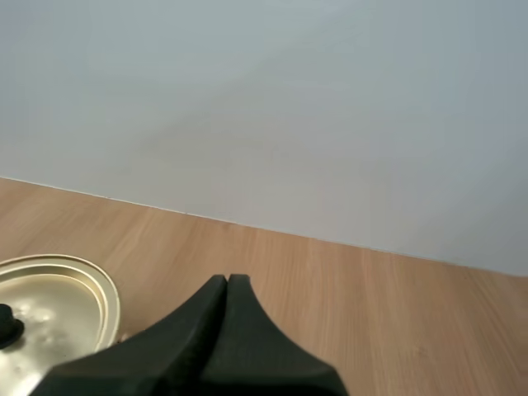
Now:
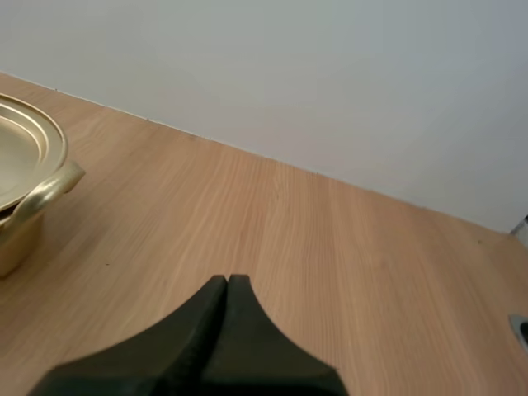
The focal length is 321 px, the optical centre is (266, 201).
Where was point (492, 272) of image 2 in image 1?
out of view
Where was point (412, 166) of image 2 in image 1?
[446, 230]
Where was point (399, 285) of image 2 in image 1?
[440, 376]
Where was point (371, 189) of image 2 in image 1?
[406, 253]
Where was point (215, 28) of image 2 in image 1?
[235, 135]
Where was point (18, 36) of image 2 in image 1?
[75, 162]
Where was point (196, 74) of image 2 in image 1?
[223, 173]
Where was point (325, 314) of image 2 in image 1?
out of view
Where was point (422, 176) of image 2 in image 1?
[458, 238]
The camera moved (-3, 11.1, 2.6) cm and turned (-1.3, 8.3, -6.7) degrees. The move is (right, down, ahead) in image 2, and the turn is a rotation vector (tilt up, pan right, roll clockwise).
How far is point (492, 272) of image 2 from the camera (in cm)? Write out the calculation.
Same point in image 1: out of view, so can't triangulate
Estimated depth ~ 42.1 cm
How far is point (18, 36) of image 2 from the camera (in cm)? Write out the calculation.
Same point in image 1: (75, 162)
Lens distortion: small
Without the rotation = (75, 162) rotated by (1.3, -8.3, 6.7) degrees = (12, 123)
Parallax in y = 123 - 36 = 87 px
Pixels from centre = 123 - 201 = -78 px
Depth = (focal length * move down - pixels from centre * move ahead) / parallax = (321 * 11.1 - (-78) * 2.6) / 87 = (3563.1 - (-202.8)) / 87 = 3765.9 / 87 = 43.3 cm
